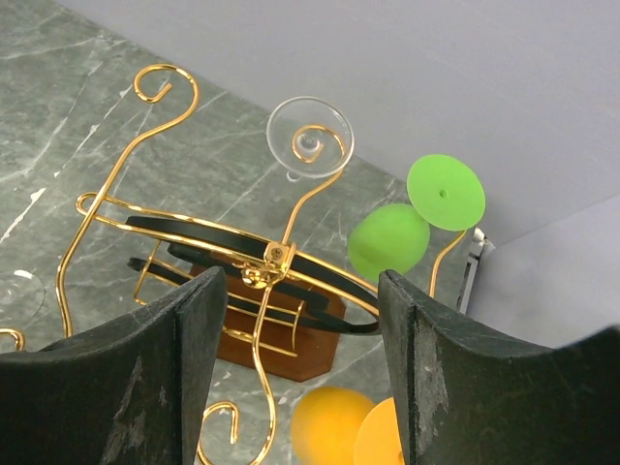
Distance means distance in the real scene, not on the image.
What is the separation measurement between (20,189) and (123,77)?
8.75 inches

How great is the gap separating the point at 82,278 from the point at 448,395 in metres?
0.513

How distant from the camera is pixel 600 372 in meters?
0.041

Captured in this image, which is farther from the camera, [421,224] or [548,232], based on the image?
[548,232]

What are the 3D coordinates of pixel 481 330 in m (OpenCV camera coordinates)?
(0.037, 0.023, 0.086)

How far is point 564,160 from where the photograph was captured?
1.510 feet

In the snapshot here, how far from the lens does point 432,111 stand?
497mm

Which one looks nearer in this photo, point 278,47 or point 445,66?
point 445,66

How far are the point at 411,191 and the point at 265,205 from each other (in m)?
0.288

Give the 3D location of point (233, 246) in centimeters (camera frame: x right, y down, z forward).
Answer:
(-5.3, 1.1, 24.1)

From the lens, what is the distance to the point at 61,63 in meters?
0.564

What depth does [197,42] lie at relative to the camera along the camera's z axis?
0.554 metres

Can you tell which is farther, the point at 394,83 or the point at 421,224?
the point at 394,83

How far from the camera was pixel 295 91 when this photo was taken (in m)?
0.566

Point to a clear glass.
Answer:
(310,136)

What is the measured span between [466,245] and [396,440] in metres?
0.450

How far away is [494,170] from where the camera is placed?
1.744 feet

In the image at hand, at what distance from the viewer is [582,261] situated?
0.462 m
